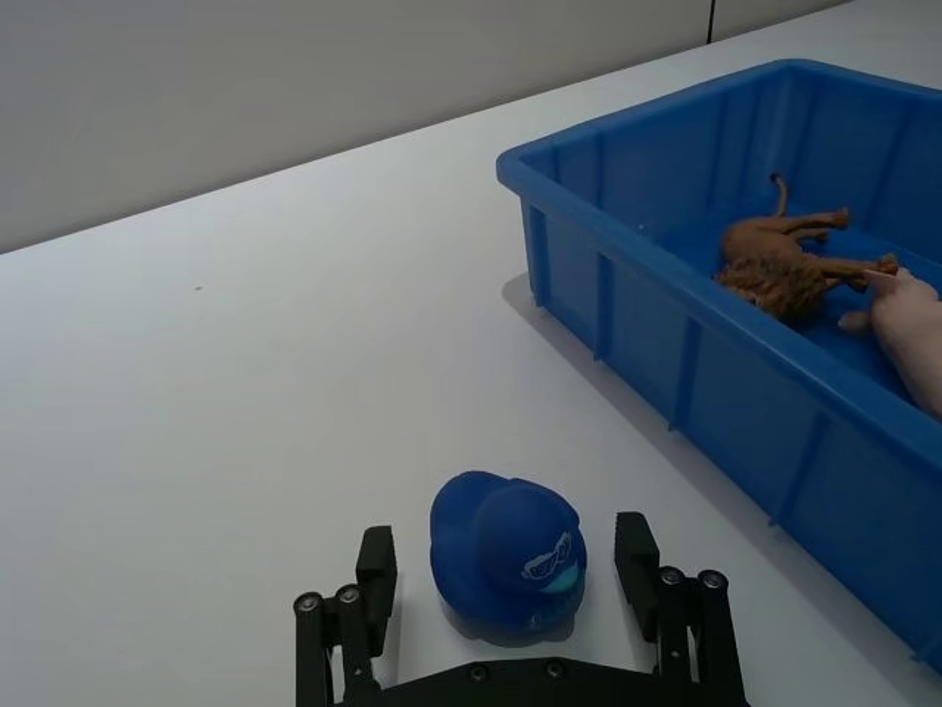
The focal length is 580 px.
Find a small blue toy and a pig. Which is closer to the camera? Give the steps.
Small blue toy: at (508, 545), depth ≈ 14.0 cm
Pig: at (904, 317), depth ≈ 20.4 cm
Comparison: 14.0 < 20.4
Closer: small blue toy
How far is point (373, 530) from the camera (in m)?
0.174
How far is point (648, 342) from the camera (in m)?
0.206
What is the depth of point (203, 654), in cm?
17.2
